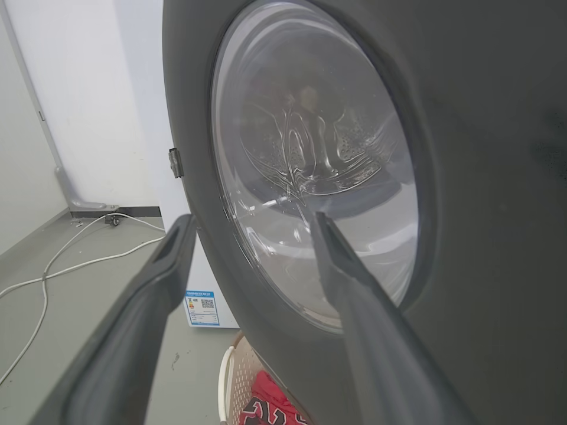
<question>At what distance from the camera does point (42, 277) appear?</question>
<answer>about 90.4 centimeters</answer>
<question>Guess how far point (245, 409) is from the lens.</question>
<answer>about 51.2 centimeters</answer>
<question>How far do you reckon point (245, 409) is from point (18, 123)?</question>
<answer>about 118.7 centimeters</answer>
<question>Could you check if point (18, 123) is closer to the camera than 60 centimeters?</question>
<answer>no</answer>
<question>Point (153, 75) is how far from the camera?</question>
<answer>about 40.9 centimeters</answer>
<question>Which is nearer to the camera, would you say: point (3, 385) or point (63, 240)?</question>
<answer>point (3, 385)</answer>
<question>Checking: how far is point (63, 240) from point (153, 75)?</question>
<answer>about 102.9 centimeters</answer>
